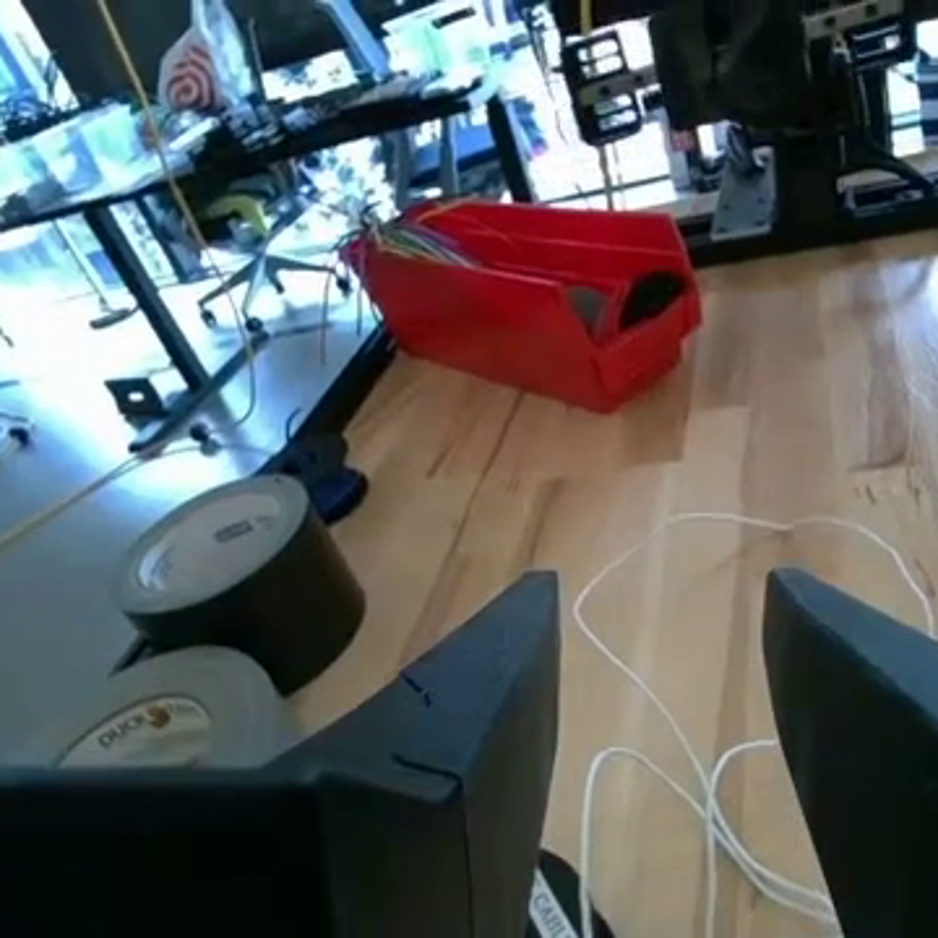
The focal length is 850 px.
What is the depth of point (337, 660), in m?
0.444
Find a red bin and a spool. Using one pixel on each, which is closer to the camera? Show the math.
Red bin: at (488, 316), depth ≈ 59.2 cm
Spool: at (233, 582), depth ≈ 39.9 cm
Comparison: 39.9 < 59.2
Closer to the camera: spool
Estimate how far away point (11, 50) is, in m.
3.386
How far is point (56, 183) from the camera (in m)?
2.343
